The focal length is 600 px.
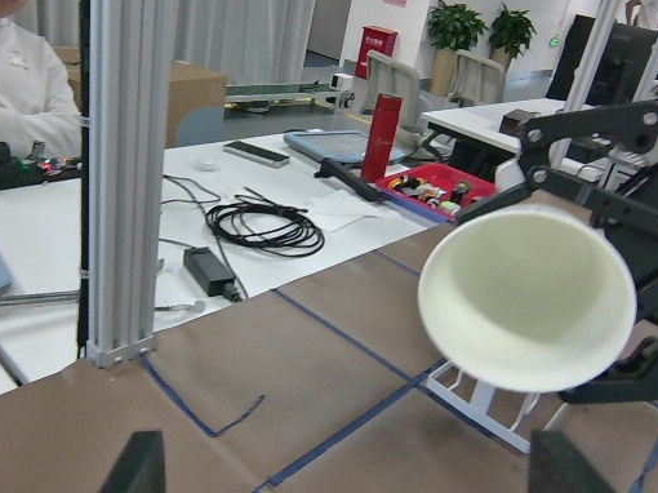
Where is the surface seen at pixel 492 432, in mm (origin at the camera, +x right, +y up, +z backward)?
(178, -203, -667)

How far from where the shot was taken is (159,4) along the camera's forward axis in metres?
0.485

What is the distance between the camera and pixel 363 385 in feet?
2.276

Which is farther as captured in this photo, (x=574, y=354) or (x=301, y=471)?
(x=301, y=471)

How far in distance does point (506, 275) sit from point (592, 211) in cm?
5.5

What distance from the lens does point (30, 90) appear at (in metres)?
1.417

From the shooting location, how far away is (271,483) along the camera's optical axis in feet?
1.795

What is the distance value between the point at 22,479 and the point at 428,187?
113.1 cm

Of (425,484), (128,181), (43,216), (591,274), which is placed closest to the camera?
(591,274)

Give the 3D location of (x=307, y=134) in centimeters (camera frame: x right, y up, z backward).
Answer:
(-6.0, 31.3, -166.6)

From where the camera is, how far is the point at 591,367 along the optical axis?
0.301m

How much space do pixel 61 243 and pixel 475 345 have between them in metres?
0.831

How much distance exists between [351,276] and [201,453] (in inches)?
16.22

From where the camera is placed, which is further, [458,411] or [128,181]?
[458,411]

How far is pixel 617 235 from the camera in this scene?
322 millimetres

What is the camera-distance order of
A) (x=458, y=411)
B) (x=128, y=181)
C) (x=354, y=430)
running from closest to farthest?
(x=128, y=181), (x=354, y=430), (x=458, y=411)

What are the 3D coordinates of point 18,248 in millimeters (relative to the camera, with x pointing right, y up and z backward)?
(-493, -3, -934)

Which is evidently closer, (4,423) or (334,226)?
(4,423)

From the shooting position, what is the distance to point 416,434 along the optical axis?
0.641 meters

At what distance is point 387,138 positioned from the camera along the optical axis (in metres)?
1.472

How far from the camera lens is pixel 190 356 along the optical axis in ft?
2.208

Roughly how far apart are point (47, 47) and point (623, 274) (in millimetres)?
1596

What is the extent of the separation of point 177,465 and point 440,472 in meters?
0.255
